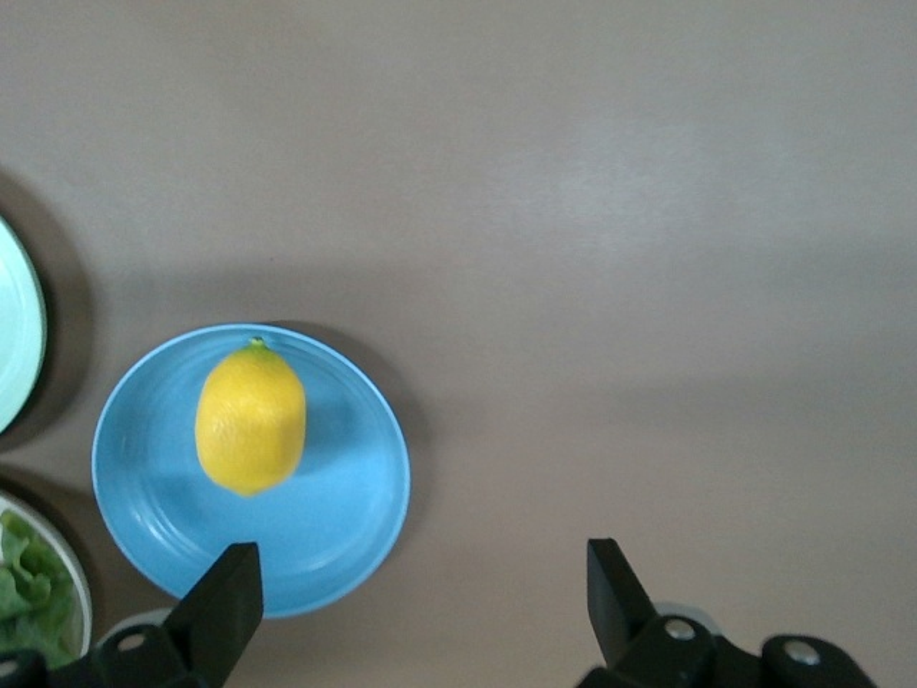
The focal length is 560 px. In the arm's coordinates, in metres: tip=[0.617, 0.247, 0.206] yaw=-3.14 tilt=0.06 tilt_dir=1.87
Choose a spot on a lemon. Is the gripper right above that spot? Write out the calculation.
Lemon: at (250, 423)
Where the gripper would land: (437, 382)
Offset right in the image: about -0.101 m
Offset up in the image: about -0.006 m
Image right, in the arm's axes = (cos(yaw), sin(yaw)) = (cos(-3.14), sin(-3.14)) = (-1.000, -0.002)
Image up, in the arm's axes = (-sin(yaw), cos(yaw)) = (0.002, -1.000)
Move = offset right * image right + offset up * image up = -0.101 * (-1.000, -0.002) + (-0.006) * (0.002, -1.000) = (0.101, 0.006) m
New position = tip + move = (0.617, 0.247) + (0.101, 0.006) = (0.718, 0.253) m
Distance to move = sqrt(0.101^2 + 0.006^2) = 0.101 m
Lined up (within 0.02 m)? 0.101 >= 0.02, so no
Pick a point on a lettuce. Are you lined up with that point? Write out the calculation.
Lettuce: at (36, 584)
Where the gripper would land: (437, 382)
Offset right in the image: about -0.258 m
Offset up in the image: about -0.121 m
Image right, in the arm's axes = (cos(yaw), sin(yaw)) = (cos(-3.14), sin(-3.14)) = (-1.000, -0.002)
Image up, in the arm's axes = (-sin(yaw), cos(yaw)) = (0.002, -1.000)
Move = offset right * image right + offset up * image up = -0.258 * (-1.000, -0.002) + (-0.121) * (0.002, -1.000) = (0.258, 0.122) m
New position = tip + move = (0.617, 0.247) + (0.258, 0.122) = (0.875, 0.369) m
Distance to move = sqrt(0.258^2 + 0.122^2) = 0.285 m
Lined up (within 0.02 m)? 0.285 >= 0.02, so no
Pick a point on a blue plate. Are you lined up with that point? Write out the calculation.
Blue plate: at (325, 526)
Where the gripper would land: (437, 382)
Offset right in the image: about -0.075 m
Offset up in the image: about -0.094 m
Image right, in the arm's axes = (cos(yaw), sin(yaw)) = (cos(-3.14), sin(-3.14)) = (-1.000, -0.002)
Image up, in the arm's axes = (-sin(yaw), cos(yaw)) = (0.002, -1.000)
Move = offset right * image right + offset up * image up = -0.075 * (-1.000, -0.002) + (-0.094) * (0.002, -1.000) = (0.075, 0.094) m
New position = tip + move = (0.617, 0.247) + (0.075, 0.094) = (0.692, 0.341) m
Distance to move = sqrt(0.075^2 + 0.094^2) = 0.120 m
Lined up (within 0.02 m)? 0.120 >= 0.02, so no
